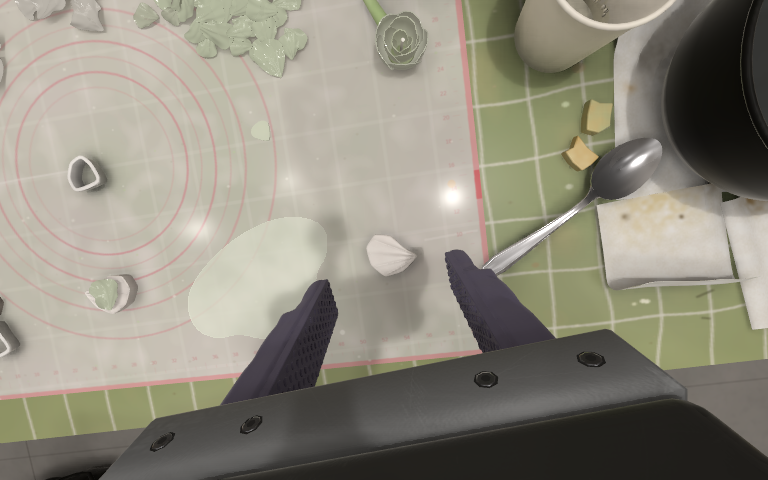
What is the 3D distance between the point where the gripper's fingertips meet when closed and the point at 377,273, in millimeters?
92

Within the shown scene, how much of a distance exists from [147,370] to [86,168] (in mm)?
194

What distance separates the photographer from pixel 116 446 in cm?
113.8

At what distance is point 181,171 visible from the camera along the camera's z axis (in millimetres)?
277

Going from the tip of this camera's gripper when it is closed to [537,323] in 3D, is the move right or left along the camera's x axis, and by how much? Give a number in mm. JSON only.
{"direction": "right", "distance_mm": 43}

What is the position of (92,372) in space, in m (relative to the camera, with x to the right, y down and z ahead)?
(-0.279, 0.127, 0.297)

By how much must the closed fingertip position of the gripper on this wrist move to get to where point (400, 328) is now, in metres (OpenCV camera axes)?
(0.011, 0.053, 0.094)

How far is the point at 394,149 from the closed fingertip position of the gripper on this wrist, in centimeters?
13.2

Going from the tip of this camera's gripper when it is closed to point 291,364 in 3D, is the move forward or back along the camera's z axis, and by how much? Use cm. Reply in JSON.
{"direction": "back", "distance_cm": 7.2}

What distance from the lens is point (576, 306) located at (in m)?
0.27

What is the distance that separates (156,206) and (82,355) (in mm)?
163

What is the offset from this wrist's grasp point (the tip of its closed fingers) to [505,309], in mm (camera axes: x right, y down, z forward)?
(37, -3, -79)

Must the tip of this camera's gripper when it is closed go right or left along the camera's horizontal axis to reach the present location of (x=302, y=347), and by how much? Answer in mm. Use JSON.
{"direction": "left", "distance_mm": 36}

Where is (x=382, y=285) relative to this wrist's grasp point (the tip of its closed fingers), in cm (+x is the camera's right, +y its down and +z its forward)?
(-0.5, 1.4, 9.2)

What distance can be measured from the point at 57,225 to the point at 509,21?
438 millimetres

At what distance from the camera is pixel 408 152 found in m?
0.27

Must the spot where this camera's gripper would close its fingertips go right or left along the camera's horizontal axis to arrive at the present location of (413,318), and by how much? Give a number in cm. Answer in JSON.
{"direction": "right", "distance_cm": 2.3}

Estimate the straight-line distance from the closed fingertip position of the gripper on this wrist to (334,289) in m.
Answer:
0.11

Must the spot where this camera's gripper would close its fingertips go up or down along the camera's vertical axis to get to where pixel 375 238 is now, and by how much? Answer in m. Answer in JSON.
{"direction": "up", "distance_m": 0.027}

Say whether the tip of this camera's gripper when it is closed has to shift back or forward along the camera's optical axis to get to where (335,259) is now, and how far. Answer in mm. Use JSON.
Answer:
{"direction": "forward", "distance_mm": 92}
